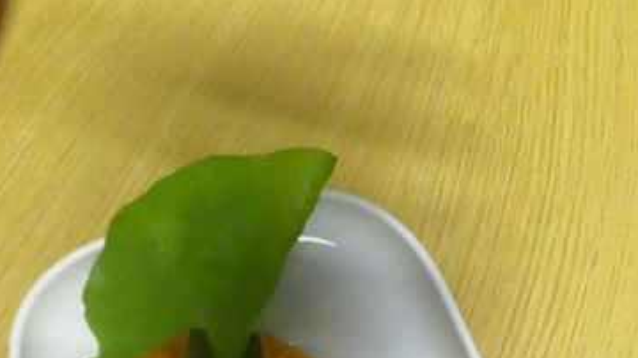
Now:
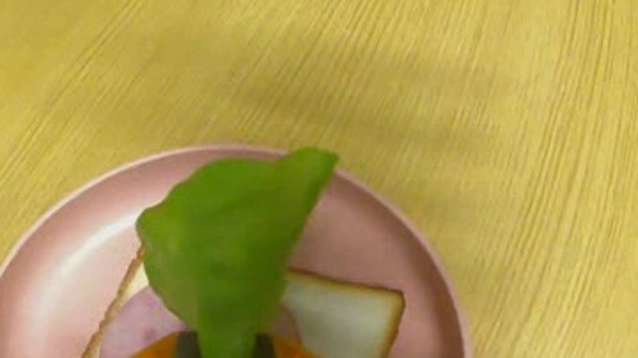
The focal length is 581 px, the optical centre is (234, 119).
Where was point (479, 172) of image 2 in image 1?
out of view
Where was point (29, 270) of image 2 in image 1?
out of view
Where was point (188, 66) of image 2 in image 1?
out of view
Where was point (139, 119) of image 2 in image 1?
out of view
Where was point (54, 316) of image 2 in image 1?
out of view
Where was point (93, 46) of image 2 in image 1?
out of view
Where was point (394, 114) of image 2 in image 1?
out of view
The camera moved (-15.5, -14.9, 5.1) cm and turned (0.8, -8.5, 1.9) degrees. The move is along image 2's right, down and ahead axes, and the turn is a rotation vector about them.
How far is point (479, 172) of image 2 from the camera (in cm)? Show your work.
In image 1: out of view, so can't triangulate
Depth by eye ~ 25.6 cm
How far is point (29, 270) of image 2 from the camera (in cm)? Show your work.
In image 1: out of view, so can't triangulate
Depth by eye ~ 23.8 cm
